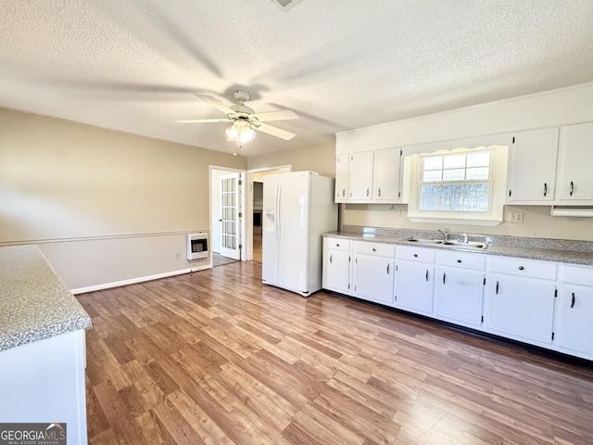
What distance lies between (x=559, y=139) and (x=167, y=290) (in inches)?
195

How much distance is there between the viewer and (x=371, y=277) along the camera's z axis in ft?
10.5

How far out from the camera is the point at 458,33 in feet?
5.30

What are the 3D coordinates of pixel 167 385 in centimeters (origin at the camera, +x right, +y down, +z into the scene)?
(-94, 118, 181)

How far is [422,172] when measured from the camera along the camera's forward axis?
327cm

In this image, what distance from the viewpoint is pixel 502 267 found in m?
2.37

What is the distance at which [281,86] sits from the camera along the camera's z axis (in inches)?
91.0

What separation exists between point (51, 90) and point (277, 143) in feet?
9.26

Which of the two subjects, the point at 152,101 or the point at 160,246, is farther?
the point at 160,246

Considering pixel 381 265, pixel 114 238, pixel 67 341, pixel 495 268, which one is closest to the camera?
pixel 67 341

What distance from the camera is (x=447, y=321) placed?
2.69 m

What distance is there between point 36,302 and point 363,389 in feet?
6.32

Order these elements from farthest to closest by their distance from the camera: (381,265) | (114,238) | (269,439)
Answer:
(114,238) > (381,265) > (269,439)

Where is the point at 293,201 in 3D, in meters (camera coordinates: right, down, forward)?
(-0.05, -0.30, 3.60)

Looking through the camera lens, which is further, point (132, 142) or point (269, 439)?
point (132, 142)

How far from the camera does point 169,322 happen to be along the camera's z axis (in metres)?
2.74

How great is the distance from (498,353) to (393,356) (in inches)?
38.9

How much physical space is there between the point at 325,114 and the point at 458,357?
2.83 metres

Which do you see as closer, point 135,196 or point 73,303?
point 73,303

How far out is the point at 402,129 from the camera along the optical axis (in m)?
3.19

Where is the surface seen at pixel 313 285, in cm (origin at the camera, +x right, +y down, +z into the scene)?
(25, 92, 366)

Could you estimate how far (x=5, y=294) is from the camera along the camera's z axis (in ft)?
3.42

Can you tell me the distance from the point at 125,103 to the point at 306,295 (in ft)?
10.6
